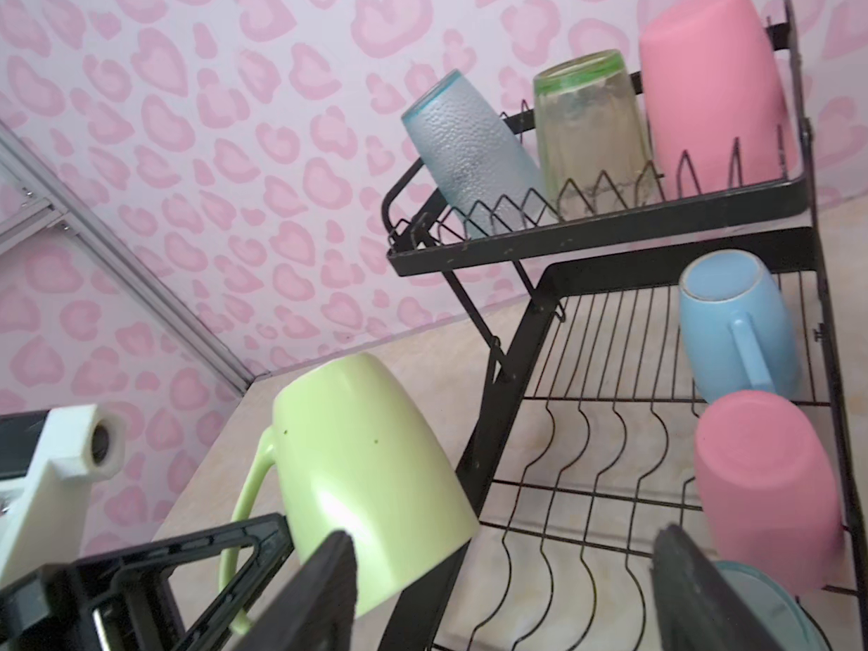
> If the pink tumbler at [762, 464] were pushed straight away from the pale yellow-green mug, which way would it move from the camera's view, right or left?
Right.
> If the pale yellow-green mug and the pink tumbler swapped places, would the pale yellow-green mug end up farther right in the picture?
Yes.
